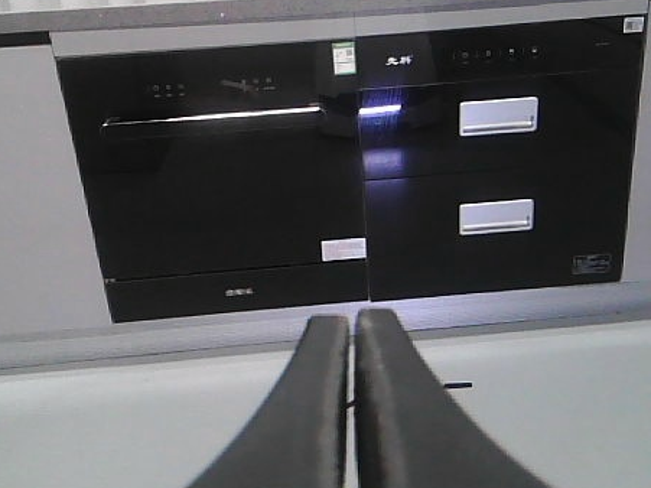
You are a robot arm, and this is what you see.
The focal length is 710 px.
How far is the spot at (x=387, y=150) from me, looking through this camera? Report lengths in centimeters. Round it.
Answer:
155
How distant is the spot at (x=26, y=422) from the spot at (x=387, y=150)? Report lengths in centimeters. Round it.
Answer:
94
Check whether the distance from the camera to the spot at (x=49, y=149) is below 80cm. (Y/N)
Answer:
N
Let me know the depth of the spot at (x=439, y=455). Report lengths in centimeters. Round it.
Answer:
8
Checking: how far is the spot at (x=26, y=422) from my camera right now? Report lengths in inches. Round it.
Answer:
61
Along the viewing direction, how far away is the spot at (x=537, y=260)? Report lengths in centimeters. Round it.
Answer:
170
